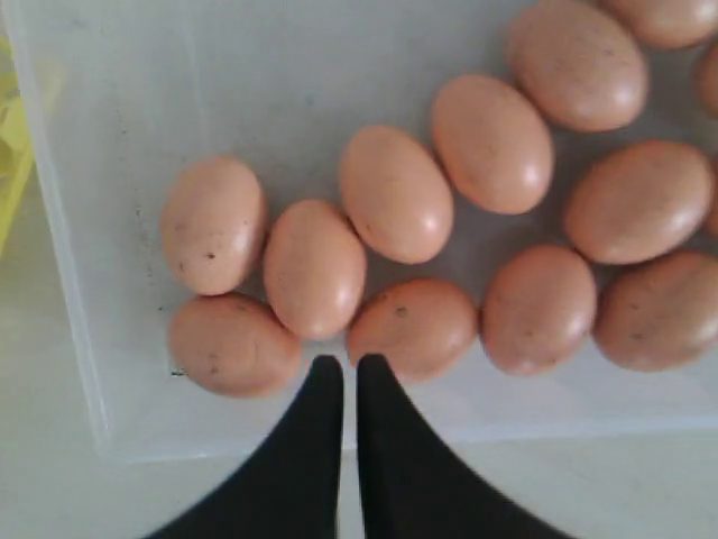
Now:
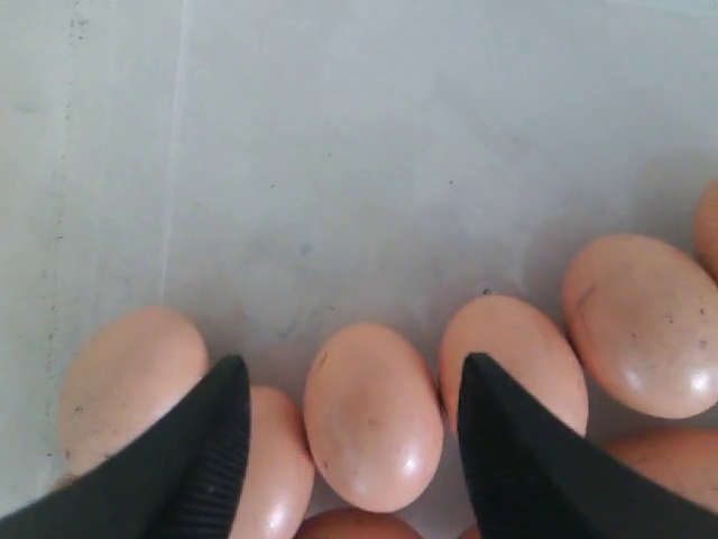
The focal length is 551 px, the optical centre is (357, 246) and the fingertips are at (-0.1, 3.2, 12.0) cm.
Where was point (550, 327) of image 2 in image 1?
[505, 85]
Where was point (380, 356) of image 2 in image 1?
[387, 141]
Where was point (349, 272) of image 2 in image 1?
[349, 109]
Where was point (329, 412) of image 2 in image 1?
[361, 194]
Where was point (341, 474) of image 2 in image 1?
[382, 238]
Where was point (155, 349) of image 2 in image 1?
[222, 178]
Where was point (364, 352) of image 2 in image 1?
[375, 141]
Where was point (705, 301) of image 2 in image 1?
[596, 23]
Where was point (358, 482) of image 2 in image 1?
[396, 242]
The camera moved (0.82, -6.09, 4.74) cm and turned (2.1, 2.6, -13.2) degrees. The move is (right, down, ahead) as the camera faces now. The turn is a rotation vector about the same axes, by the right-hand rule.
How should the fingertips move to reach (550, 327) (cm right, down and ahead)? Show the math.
In image 1: (505, 85)
Lens distortion: small
Corrected for the turn = (505, 85) rotated by (-2.1, -2.6, 13.2) degrees = (507, 143)
Parallax in y = 143 - 327 = -184 px
Pixels from centre = 143 - 246 = -103 px
Depth = (focal length × move down - pixels from centre × move ahead) / parallax = (551 × (-6.09) - (-103) × 4.74) / (-184) = (-3355.59 - (-488.22)) / (-184) = -2867.37 / (-184) = 15.6 cm
Right of the camera = (x - centre x) × depth / focal length = (550 - 357) × 15.6 / 551 = 5.5 cm
Down from the camera = (y - centre y) × depth / focal length = (327 - 246) × 15.6 / 551 = 2.3 cm
From the fingertips = (right, down, depth) - fingertips = (5.5, 2.3, 15.6) - (-0.1, 3.2, 12.0) = (5.6, -0.9, 3.6) cm
If I closed now, would that point be between the fingertips? no
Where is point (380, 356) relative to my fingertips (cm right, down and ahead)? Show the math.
In image 1: (387, 141)
Lens distortion: small
Corrected for the turn = (387, 141) rotated by (-2.1, -2.6, 13.2) degrees = (383, 169)
Parallax in y = 169 - 356 = -187 px
Pixels from centre = 169 - 246 = -77 px
Depth = (focal length × move down - pixels from centre × move ahead) / parallax = (551 × (-6.09) - (-77) × 4.74) / (-187) = (-3355.59 - (-364.98)) / (-187) = -2990.61 / (-187) = 16.0 cm
Right of the camera = (x - centre x) × depth / focal length = (380 - 357) × 16.0 / 551 = 0.7 cm
Down from the camera = (y - centre y) × depth / focal length = (356 - 246) × 16.0 / 551 = 3.2 cm
From the fingertips = (right, down, depth) - fingertips = (0.7, 3.2, 16.0) - (-0.1, 3.2, 12.0) = (0.8, 0.0, 4.0) cm
If I closed now, would that point be between the fingertips? no
